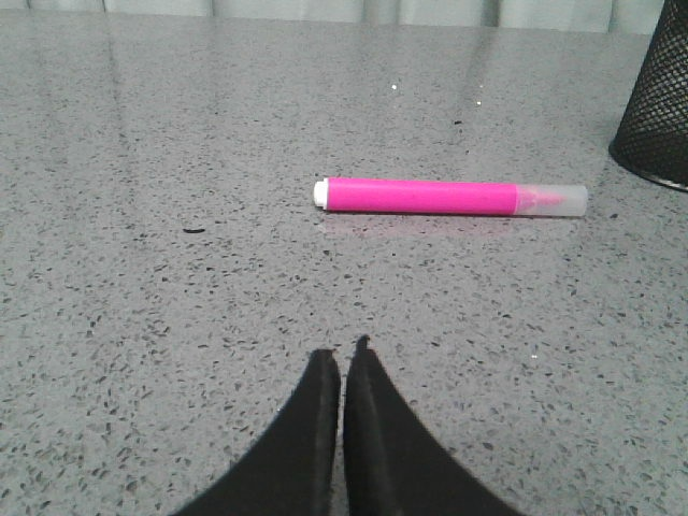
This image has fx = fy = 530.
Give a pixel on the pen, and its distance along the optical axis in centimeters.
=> <452, 198>, 25.3 cm
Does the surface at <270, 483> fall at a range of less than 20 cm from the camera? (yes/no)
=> yes
